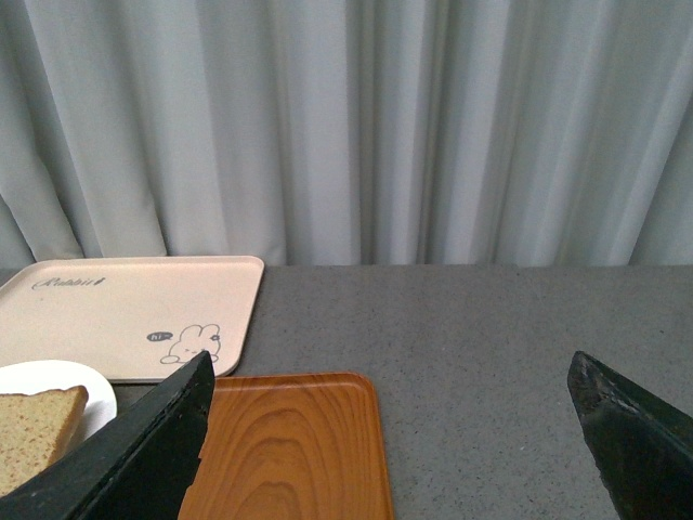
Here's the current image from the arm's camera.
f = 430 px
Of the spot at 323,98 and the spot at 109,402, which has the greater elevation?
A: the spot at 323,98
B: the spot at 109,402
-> A: the spot at 323,98
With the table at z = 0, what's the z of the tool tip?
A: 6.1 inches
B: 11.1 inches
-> B: 11.1 inches
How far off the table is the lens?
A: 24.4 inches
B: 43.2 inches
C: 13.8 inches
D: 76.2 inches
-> C: 13.8 inches
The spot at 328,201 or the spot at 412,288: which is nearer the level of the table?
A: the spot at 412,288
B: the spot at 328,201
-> A: the spot at 412,288
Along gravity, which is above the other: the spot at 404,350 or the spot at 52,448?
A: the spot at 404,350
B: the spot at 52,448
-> B: the spot at 52,448
